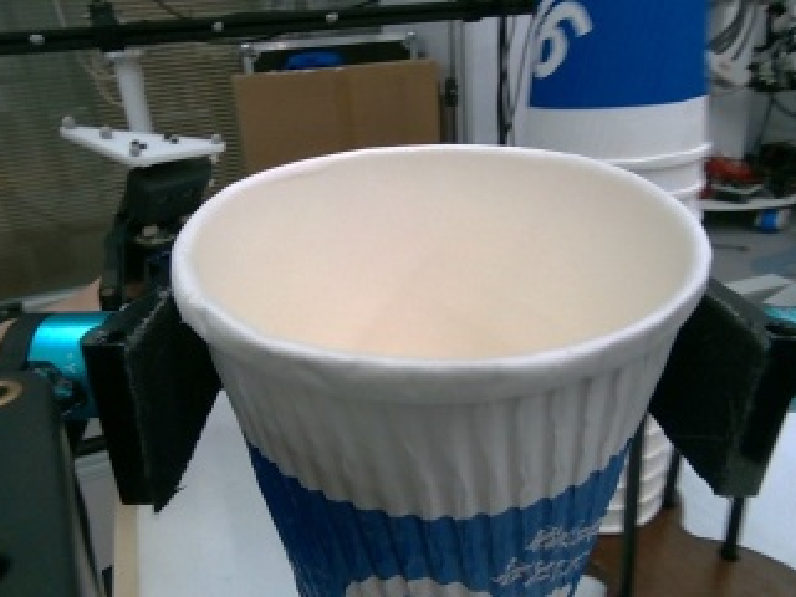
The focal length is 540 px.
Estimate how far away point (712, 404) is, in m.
0.081
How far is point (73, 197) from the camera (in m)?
2.292
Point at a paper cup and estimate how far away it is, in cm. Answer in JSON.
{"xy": [439, 292], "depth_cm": 12.4}
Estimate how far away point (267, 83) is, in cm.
181.7
